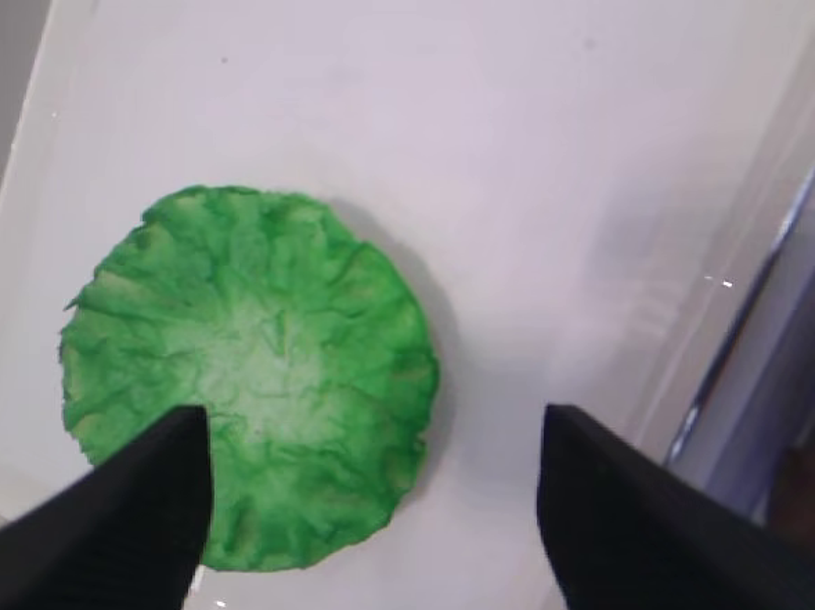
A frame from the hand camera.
1. Range to the green lettuce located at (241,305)? Measure in metres. Digits only.
0.210
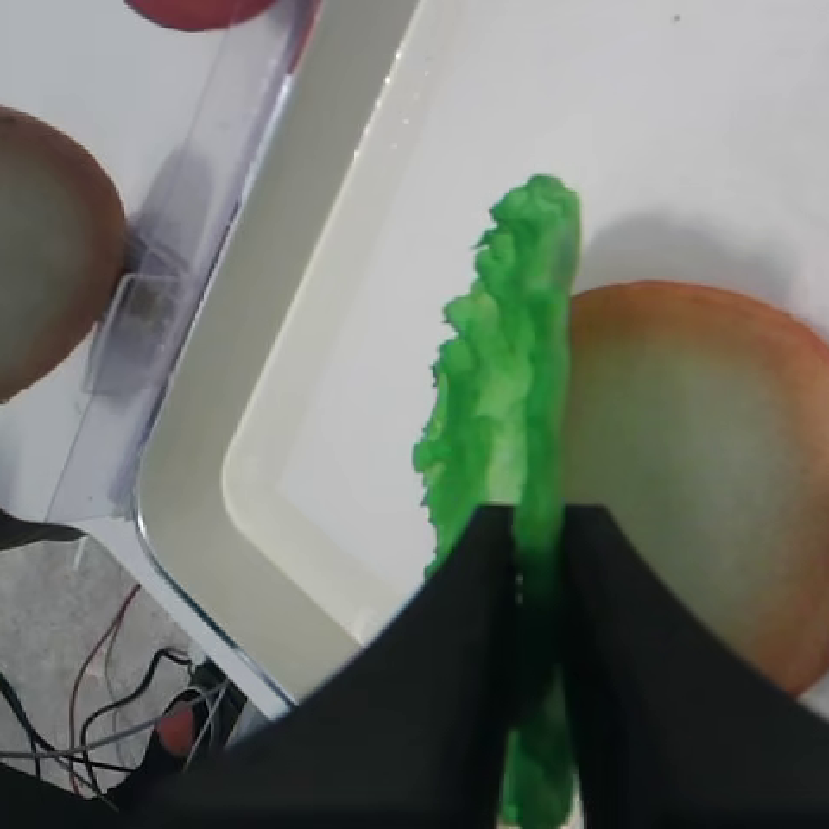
2. Range to the green lettuce? Measure in metres. Digits only.
0.132
